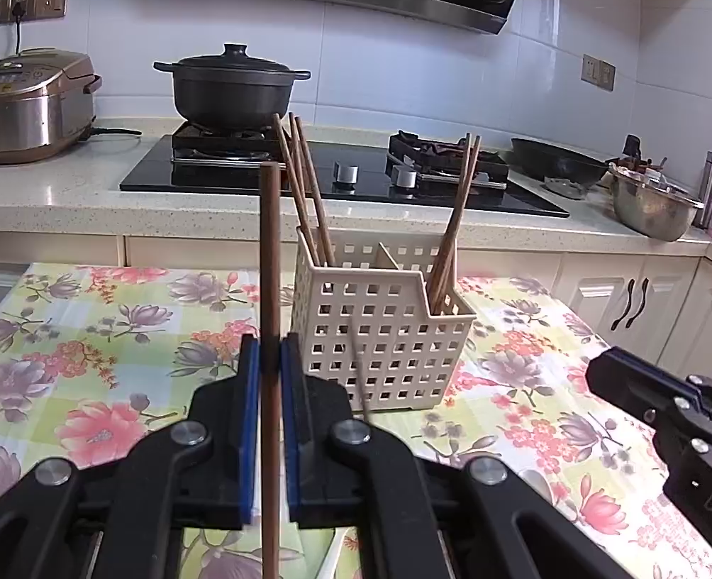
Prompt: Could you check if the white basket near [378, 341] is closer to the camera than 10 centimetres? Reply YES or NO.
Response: NO.

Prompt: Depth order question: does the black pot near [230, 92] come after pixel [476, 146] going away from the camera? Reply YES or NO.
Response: YES.

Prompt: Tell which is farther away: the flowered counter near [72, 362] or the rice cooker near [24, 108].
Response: rice cooker

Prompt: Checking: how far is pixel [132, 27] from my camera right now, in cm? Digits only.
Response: 83.1

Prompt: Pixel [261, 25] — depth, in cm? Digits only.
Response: 92.3

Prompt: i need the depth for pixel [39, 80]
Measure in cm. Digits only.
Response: 55.3

